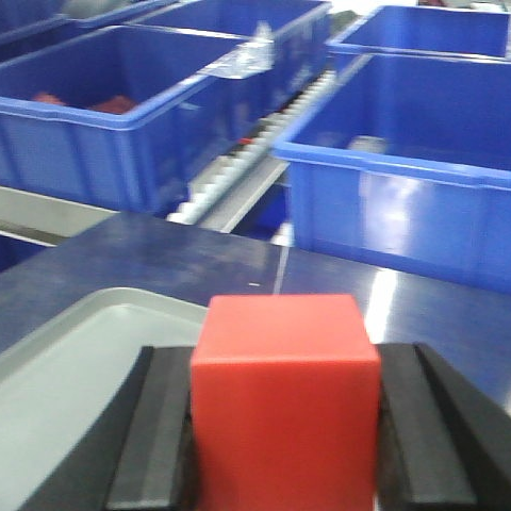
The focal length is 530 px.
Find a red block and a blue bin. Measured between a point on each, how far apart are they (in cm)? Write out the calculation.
Red block: at (286, 366), depth ~ 9.1 cm
Blue bin: at (478, 185), depth ~ 57.3 cm
Gap across the image ~ 22.5 cm
Depth gap = 57.3 - 9.1 = 48.2 cm
Distance = sqrt(gap across the image**2 + depth gap**2) = sqrt(22.5**2 + 48.2**2) = 53.2 cm
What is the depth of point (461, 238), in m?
0.616
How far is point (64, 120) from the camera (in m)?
0.693
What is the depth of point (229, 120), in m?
0.976
